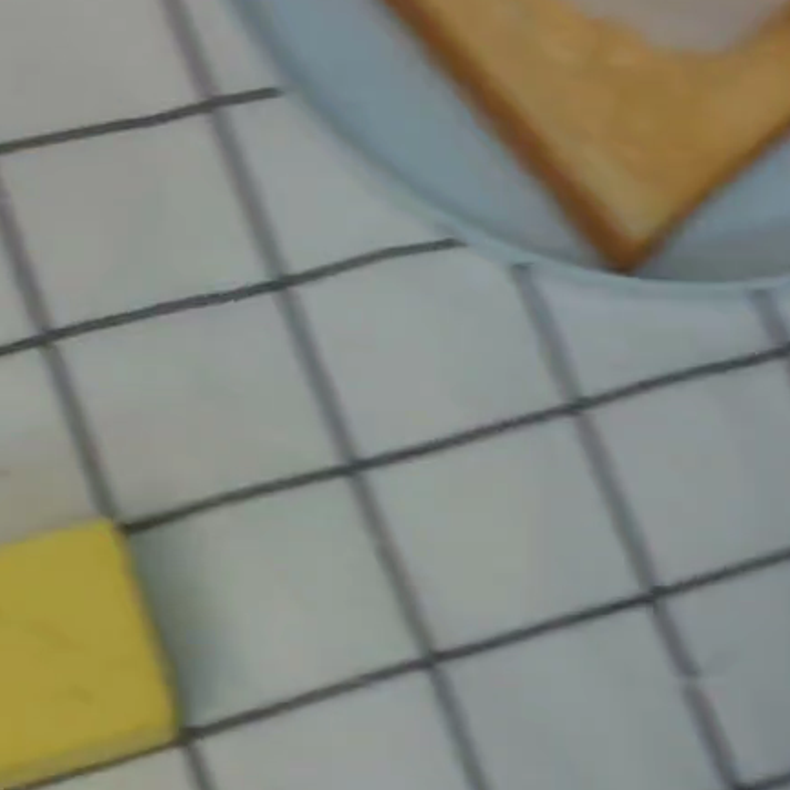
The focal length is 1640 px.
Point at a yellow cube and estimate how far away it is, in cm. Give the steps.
Pixel: (37, 612)
Opposite edges: (17, 544), (80, 767)
Apparent size = √((80 − 17)² + (767 − 544)²) = 232 px
Real size ≈ 3.9 cm
Distance from the camera = focal length × real size ÷ apparent size = 1640 × 3.9 ÷ 232 = 27.6 cm
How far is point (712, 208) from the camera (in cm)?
35.3
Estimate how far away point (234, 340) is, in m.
0.33
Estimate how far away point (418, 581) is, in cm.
32.1
